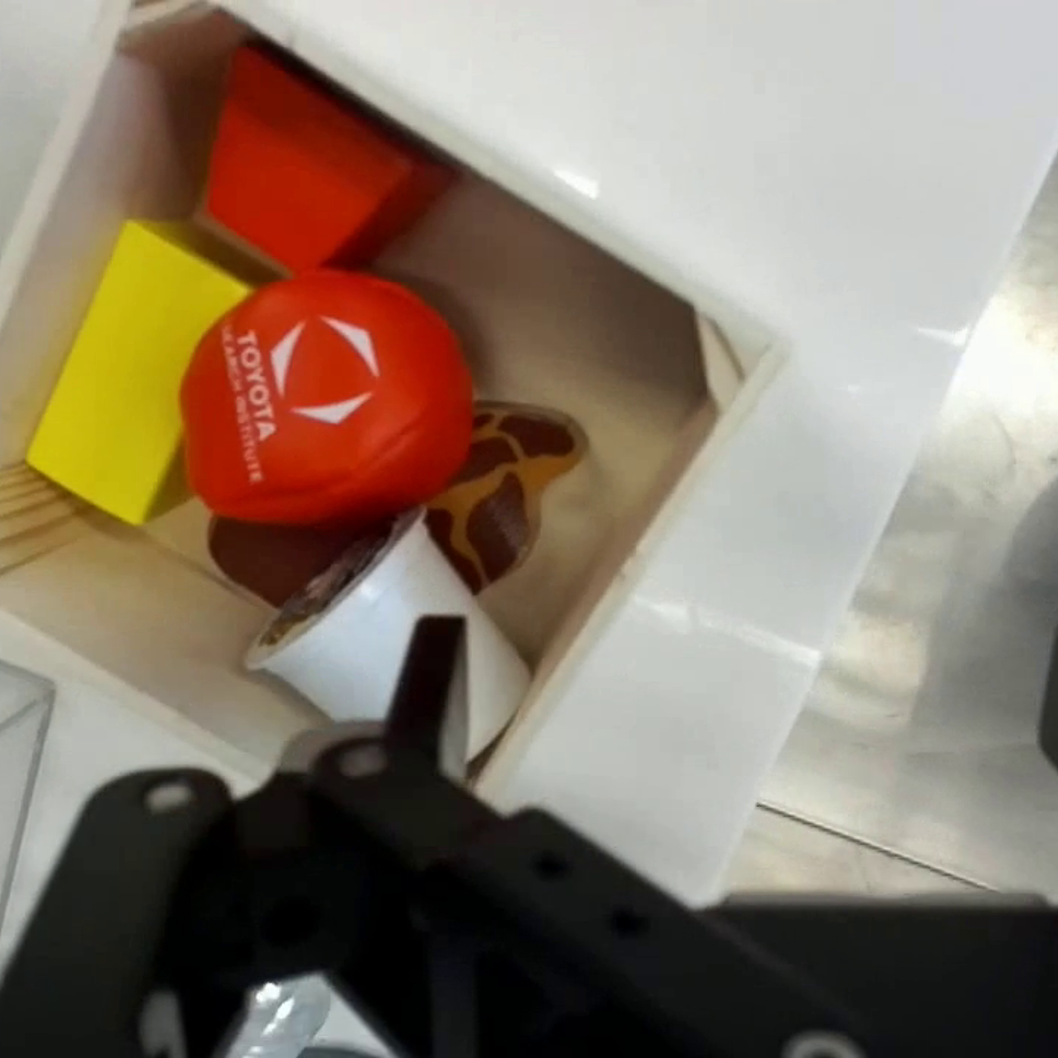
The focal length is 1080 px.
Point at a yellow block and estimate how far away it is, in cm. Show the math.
Location: (132, 369)
Opposite edges: (90, 503), (197, 254)
Span in the image = √((197 - 90)² + (503 - 254)²) = 271 px
Real span ≈ 6.5 cm
Distance from the camera = focal length · real span / span in the image = 1080 · 6.5 / 271 = 25.9 cm
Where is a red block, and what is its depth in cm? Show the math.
Location: (316, 162)
Opposite edges: (218, 124), (390, 238)
Span in the image = √((390 - 218)² + (238 - 124)²) = 206 px
Real span ≈ 4.4 cm
Distance from the camera = focal length · real span / span in the image = 1080 · 4.4 / 206 = 23.1 cm
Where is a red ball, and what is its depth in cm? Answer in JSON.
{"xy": [321, 396], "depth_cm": 21.9}
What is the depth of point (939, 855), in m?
0.45
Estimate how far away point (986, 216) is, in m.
0.23
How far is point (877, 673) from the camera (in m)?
0.43
